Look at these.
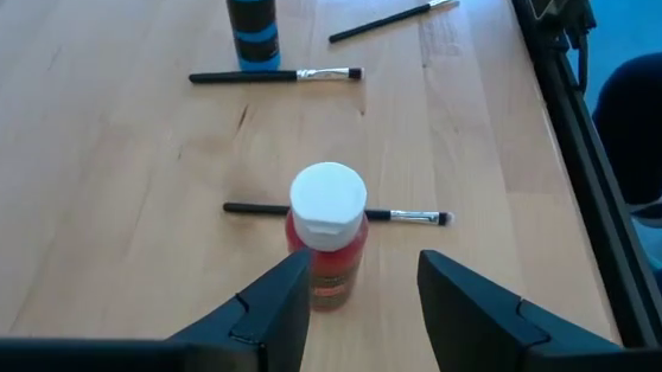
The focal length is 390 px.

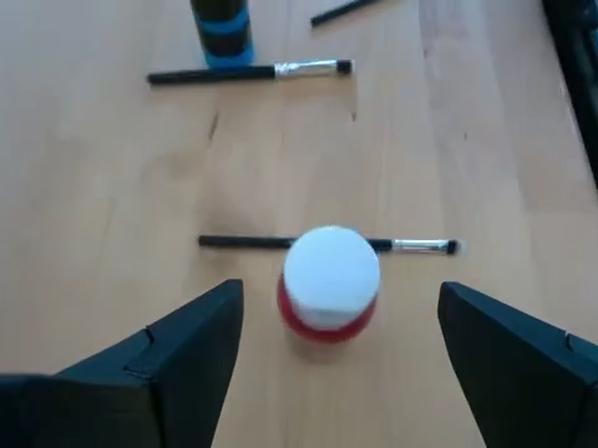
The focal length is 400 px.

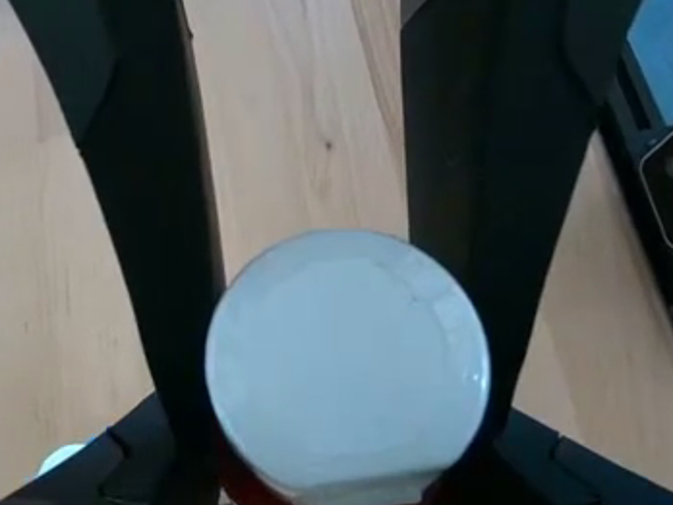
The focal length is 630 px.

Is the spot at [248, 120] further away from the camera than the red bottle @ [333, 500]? yes
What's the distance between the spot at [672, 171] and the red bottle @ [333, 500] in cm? roughly 27.3 cm
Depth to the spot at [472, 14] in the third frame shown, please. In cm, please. roughly 7.0 cm
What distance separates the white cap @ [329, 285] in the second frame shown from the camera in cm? roughly 11.2 cm
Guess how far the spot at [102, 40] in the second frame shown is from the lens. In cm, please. roughly 28.2 cm
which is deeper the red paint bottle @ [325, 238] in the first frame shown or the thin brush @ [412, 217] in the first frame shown the thin brush
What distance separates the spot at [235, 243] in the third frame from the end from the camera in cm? roughly 22.9 cm
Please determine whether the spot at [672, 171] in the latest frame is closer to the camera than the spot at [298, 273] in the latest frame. no
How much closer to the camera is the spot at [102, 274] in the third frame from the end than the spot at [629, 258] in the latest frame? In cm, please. 8.5 cm
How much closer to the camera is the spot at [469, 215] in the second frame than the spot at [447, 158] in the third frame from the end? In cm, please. 4.0 cm
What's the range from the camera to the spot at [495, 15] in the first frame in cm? roughly 36.0 cm
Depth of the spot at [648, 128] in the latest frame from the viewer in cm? roughly 31.8 cm
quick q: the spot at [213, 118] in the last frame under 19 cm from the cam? no
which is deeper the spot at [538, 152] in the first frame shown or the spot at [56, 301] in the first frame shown the spot at [538, 152] in the first frame shown
